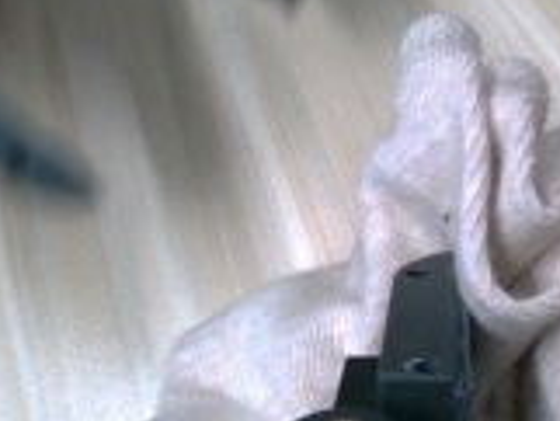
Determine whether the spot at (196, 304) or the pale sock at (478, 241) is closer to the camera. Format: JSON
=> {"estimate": "pale sock at (478, 241)"}
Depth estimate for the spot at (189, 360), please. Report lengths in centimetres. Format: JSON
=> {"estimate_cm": 12.6}
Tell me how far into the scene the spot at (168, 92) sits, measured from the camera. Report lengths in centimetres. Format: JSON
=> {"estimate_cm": 19.2}
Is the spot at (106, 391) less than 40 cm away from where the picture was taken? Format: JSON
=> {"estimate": true}
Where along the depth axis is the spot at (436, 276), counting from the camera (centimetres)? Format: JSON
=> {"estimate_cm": 8.9}
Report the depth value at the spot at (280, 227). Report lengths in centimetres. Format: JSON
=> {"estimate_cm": 15.9}
